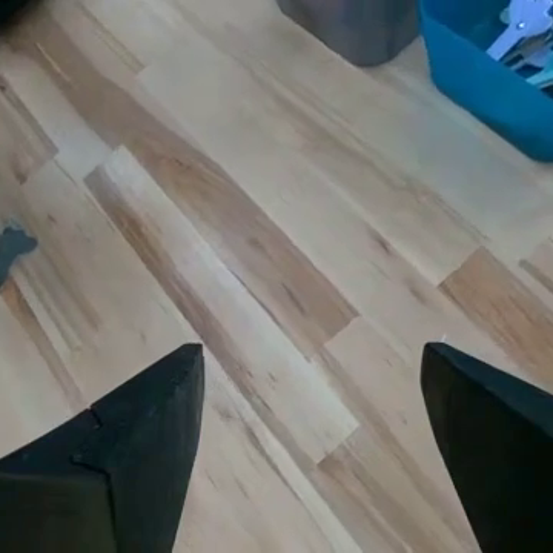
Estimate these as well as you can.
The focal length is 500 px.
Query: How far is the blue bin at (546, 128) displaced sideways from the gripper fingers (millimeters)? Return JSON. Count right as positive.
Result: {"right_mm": 138}
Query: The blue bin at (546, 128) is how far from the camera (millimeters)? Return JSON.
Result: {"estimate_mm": 269}
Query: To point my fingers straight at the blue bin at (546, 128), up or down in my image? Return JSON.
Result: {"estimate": "up"}
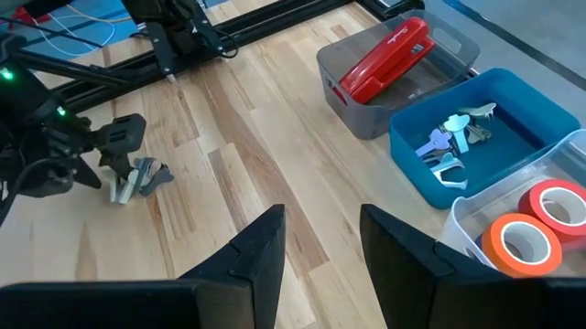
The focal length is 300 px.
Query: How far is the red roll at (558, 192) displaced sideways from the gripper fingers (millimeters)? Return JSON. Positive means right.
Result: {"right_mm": 265}
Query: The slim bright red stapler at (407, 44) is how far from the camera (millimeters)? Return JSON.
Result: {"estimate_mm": 423}
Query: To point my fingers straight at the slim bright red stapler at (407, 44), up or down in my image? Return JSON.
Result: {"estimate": "up"}
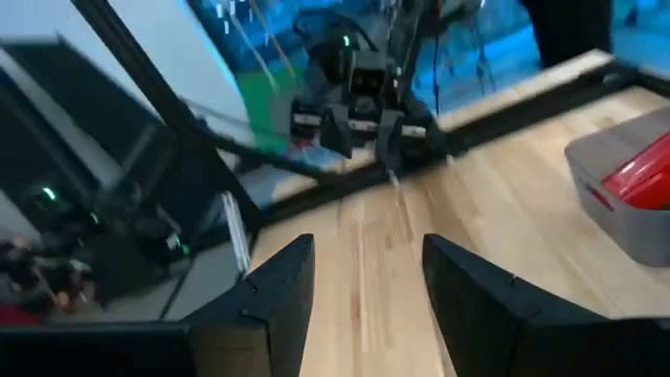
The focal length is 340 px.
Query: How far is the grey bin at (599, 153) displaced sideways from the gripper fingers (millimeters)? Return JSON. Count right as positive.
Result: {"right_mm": 279}
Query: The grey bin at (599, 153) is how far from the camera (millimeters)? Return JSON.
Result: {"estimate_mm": 376}
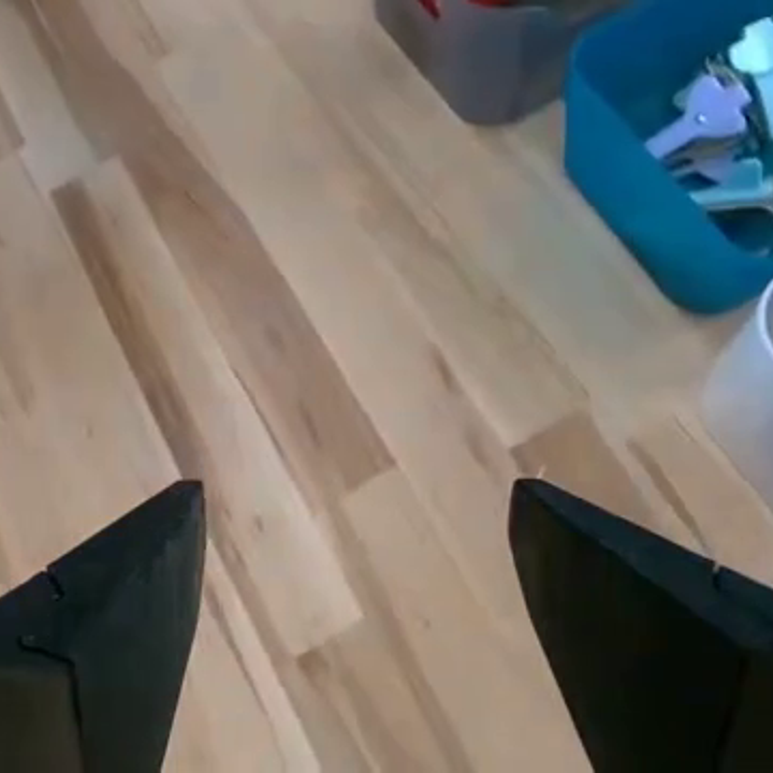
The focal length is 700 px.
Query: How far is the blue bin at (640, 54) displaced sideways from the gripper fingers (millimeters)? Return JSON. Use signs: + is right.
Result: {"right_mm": 139}
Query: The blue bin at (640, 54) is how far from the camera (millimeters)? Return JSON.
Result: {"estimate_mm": 307}
